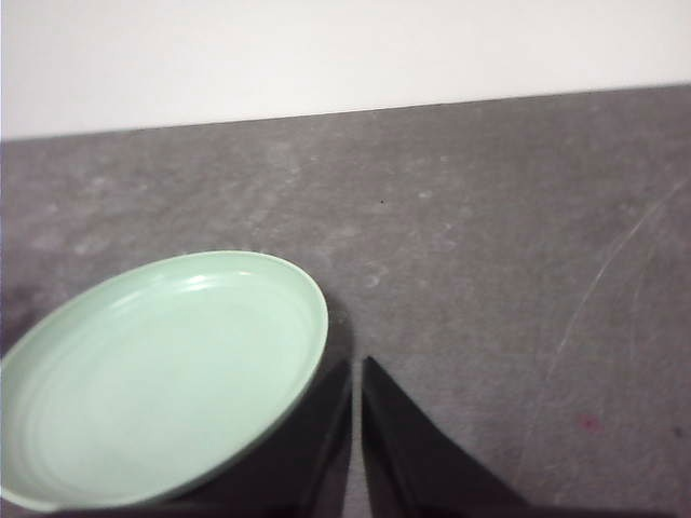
Q1. The green plate located at (151, 378) sideways from the fingers: how far?
A1. 0.126 m left

Q2. Report the distance the green plate located at (151, 378) lies ahead of the fingertips along the gripper's heading.
A2. 0.152 m

